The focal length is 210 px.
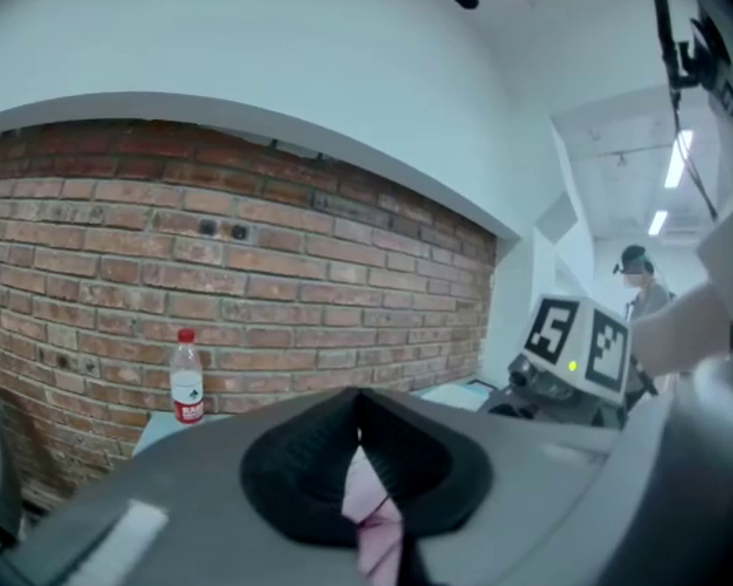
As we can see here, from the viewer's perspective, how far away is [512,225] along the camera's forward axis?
0.76 m

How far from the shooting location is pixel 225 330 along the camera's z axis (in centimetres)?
40.5

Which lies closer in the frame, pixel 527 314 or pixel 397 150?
pixel 397 150

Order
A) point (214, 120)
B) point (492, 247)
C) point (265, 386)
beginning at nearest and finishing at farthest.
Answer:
point (214, 120)
point (265, 386)
point (492, 247)

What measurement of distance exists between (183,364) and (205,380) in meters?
0.11

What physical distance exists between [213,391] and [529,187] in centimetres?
139.5

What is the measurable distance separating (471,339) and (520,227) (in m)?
0.56

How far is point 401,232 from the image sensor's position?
0.63 meters

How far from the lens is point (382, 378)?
0.64 metres

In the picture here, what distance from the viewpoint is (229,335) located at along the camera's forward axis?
0.41m

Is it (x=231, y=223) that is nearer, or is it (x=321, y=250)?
(x=231, y=223)

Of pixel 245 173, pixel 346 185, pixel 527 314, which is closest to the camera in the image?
pixel 245 173

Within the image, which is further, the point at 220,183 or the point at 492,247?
the point at 492,247

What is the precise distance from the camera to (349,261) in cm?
55.0

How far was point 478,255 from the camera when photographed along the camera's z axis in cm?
86.4

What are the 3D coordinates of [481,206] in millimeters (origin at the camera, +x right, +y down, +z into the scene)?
(388, -288, 622)

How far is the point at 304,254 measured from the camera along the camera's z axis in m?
0.49

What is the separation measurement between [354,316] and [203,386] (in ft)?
1.39

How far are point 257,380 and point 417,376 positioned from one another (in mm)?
537

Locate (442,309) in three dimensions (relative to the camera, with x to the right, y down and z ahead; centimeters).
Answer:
(28.6, 6.2, 75.8)

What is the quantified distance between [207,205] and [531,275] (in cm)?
117.2

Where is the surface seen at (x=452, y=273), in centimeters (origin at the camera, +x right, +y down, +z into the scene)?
(33.2, -7.3, 77.2)

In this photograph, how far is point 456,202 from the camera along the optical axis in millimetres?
621
